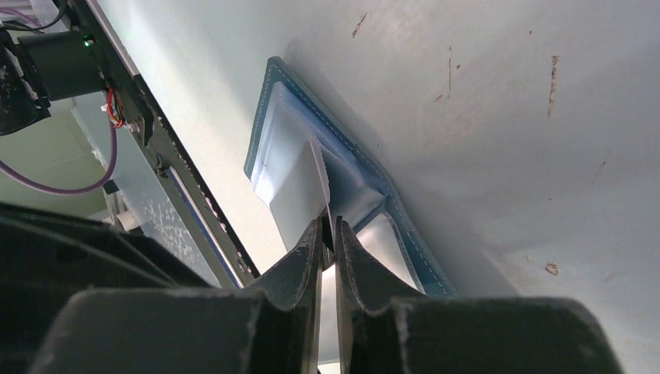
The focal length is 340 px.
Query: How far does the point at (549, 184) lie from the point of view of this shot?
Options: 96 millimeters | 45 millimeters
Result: 96 millimeters
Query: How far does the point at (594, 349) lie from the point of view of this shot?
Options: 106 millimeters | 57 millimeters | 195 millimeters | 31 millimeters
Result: 31 millimeters
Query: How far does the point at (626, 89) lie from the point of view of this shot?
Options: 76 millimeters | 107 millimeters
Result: 76 millimeters
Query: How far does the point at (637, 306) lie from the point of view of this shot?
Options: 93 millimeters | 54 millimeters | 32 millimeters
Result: 93 millimeters
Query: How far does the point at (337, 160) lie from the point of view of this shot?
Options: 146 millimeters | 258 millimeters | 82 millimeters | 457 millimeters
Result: 146 millimeters
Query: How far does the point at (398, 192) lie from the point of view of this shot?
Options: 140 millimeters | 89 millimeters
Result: 140 millimeters
